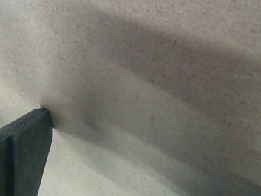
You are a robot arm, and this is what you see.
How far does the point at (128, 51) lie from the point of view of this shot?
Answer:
About 92 millimeters
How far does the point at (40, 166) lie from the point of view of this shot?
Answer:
About 135 millimeters
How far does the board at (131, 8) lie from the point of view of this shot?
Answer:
About 80 millimeters
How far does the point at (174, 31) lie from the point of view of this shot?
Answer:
About 77 millimeters
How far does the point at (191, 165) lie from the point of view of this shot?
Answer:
About 108 millimeters
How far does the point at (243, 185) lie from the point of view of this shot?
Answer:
About 98 millimeters
